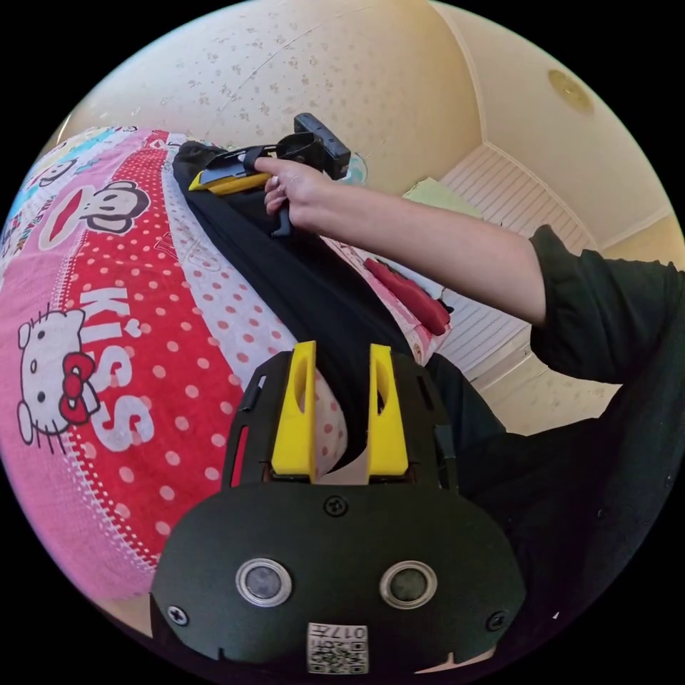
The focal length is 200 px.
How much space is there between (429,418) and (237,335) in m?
0.145

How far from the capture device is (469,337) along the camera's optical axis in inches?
84.93

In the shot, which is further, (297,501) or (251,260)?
(251,260)

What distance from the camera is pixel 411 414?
0.079 metres

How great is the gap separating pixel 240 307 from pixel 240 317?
0.014 m

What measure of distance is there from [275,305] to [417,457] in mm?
179

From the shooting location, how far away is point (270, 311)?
190mm

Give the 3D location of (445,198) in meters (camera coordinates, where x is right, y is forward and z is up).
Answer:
(1.091, 1.649, 1.629)

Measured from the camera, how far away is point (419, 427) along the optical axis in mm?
74

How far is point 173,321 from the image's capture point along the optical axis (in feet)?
0.361

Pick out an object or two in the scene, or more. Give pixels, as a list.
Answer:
- black pants (300, 285)
- cartoon-print bedsheet (107, 321)

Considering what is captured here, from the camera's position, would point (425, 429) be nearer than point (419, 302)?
Yes

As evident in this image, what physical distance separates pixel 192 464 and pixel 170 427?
0.023 metres

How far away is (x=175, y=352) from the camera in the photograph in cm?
10.1

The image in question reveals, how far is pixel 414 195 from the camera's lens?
1.769 metres

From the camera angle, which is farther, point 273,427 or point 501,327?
point 501,327

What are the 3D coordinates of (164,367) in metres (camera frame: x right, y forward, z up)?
(-0.108, 0.091, -0.011)

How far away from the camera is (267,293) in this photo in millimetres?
191
